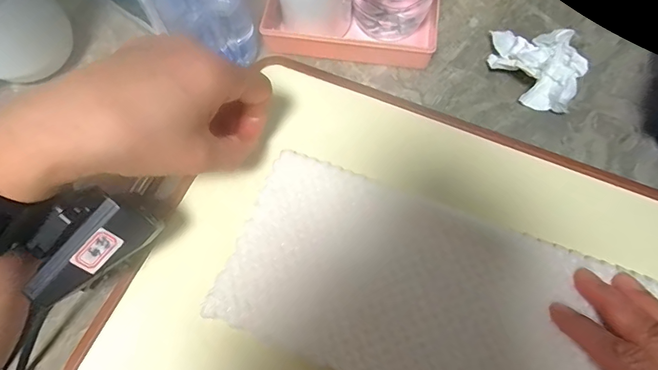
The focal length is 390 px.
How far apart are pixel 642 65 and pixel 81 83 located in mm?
391

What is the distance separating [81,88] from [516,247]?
0.804 feet

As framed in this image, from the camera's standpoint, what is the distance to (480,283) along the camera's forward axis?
23.2 cm

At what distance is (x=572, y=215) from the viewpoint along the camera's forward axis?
254 mm

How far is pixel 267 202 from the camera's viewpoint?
256mm

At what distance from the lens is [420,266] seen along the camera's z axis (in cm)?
23.5

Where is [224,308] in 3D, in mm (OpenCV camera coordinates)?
(-62, 73, 233)

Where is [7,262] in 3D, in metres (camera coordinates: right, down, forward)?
(-0.164, 0.040, 0.201)

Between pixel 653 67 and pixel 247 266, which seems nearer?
pixel 247 266

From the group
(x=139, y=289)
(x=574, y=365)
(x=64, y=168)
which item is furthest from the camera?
(x=139, y=289)

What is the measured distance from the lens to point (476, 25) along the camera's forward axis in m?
0.336

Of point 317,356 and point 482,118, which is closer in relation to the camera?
point 317,356

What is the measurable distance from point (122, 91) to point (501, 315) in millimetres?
230

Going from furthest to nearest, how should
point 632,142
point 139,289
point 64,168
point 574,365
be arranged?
point 632,142
point 139,289
point 574,365
point 64,168

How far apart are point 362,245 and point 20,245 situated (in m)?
0.184

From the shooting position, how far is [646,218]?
0.815 feet

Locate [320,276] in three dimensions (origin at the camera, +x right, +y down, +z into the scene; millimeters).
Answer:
(-5, 55, 237)

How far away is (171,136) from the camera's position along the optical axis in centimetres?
19.1

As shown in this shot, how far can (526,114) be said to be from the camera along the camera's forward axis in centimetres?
30.1

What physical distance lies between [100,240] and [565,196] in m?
0.281

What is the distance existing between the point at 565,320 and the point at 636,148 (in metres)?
0.158

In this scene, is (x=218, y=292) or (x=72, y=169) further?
(x=218, y=292)

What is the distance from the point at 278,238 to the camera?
247mm
